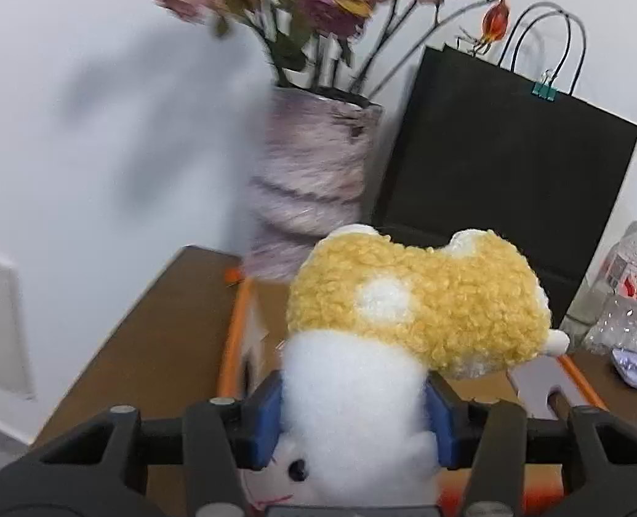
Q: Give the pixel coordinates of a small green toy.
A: small green toy not visible
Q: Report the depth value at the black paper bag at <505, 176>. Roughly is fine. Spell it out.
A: eighteen inches
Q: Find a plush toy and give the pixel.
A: <413, 324>
